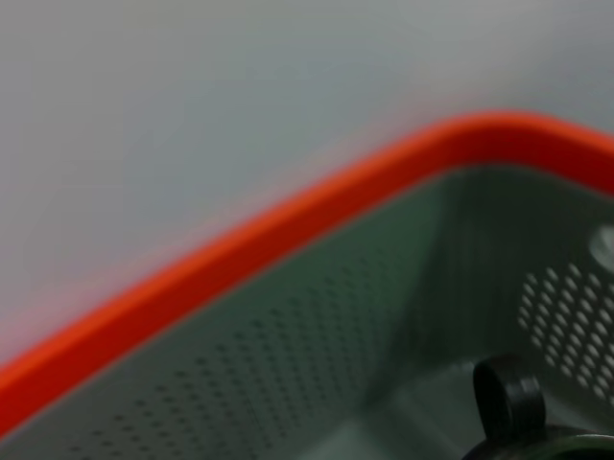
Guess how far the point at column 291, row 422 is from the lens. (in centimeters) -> 33 centimeters
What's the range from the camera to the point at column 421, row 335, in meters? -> 0.36 meters
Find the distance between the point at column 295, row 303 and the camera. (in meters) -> 0.28 meters
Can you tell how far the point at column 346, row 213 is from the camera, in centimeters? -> 26 centimeters
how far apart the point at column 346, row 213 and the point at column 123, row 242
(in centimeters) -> 10 centimeters
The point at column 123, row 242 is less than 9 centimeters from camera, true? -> No
